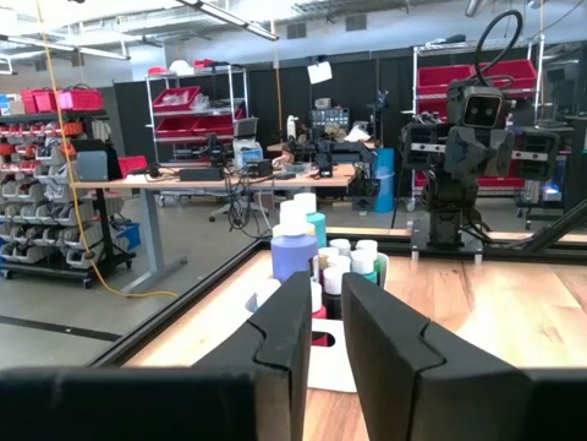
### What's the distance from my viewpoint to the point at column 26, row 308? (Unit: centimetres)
264.4 cm or so.

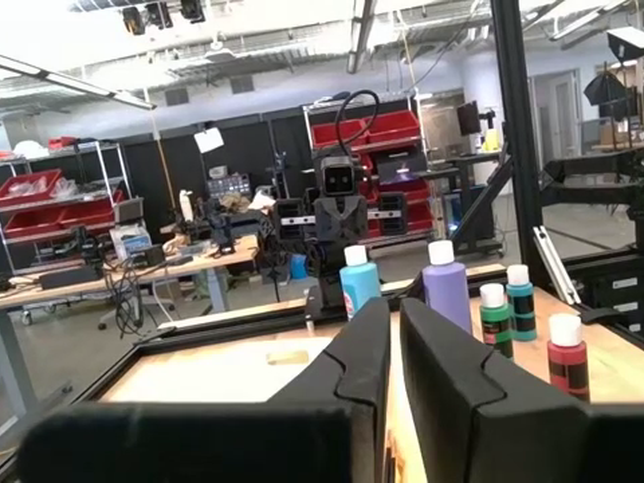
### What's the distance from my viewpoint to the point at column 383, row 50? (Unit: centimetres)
482.1 cm or so.

